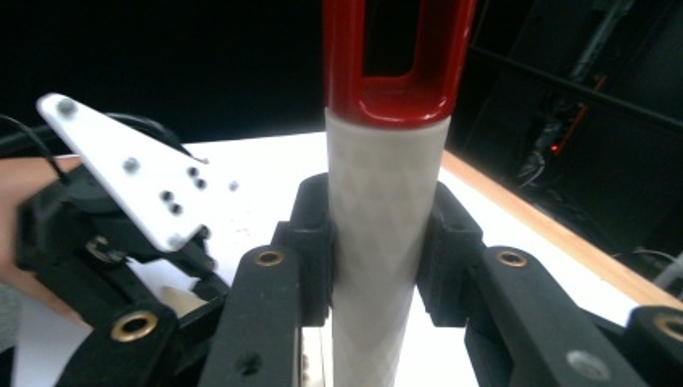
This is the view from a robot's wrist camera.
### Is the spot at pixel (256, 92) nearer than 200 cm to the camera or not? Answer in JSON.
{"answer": true}

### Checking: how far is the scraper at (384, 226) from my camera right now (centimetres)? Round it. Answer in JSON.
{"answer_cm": 8}

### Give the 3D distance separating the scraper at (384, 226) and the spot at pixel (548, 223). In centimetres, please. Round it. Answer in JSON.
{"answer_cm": 51}

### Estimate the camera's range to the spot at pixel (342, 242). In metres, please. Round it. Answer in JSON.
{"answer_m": 0.08}

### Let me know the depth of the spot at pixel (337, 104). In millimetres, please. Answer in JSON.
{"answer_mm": 66}

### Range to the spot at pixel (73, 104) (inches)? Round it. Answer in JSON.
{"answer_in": 5}

